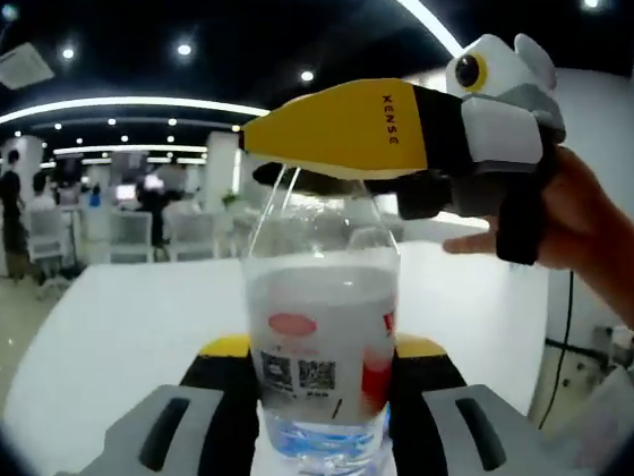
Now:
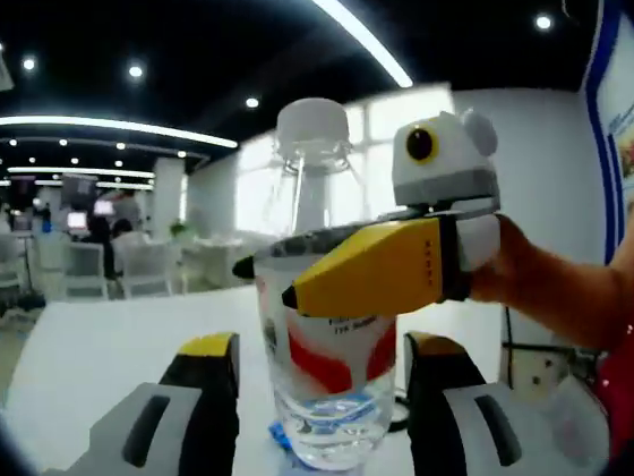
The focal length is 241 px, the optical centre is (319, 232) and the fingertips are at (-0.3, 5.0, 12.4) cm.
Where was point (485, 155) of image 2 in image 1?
[539, 77]
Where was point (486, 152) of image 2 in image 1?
[541, 74]
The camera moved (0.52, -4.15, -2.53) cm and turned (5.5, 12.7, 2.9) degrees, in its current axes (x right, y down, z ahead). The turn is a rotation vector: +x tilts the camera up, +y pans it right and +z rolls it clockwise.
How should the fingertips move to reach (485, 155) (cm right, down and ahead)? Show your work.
Match in image 1: (539, 77)
Lens distortion: too large to triangulate
Depth by eye ≈ 13.3 cm
Right of the camera ≈ 11.6 cm
Down from the camera ≈ -5.4 cm
From the fingertips = (right, down, depth) − fingertips = (11.6, -5.4, 13.3) − (-0.3, 5.0, 12.4) = (11.9, -10.4, 0.9) cm
Would the fingertips close on that exact spot? no
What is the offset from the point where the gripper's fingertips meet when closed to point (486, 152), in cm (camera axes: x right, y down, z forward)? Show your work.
Match in image 1: (541, 74)
Lens distortion: too large to triangulate
Depth by eye ≈ 13.5 cm
Right of the camera ≈ 11.9 cm
Down from the camera ≈ -5.8 cm
From the fingertips = (right, down, depth) − fingertips = (11.9, -5.8, 13.5) − (-0.3, 5.0, 12.4) = (12.2, -10.8, 1.1) cm
Would the fingertips close on that exact spot? no
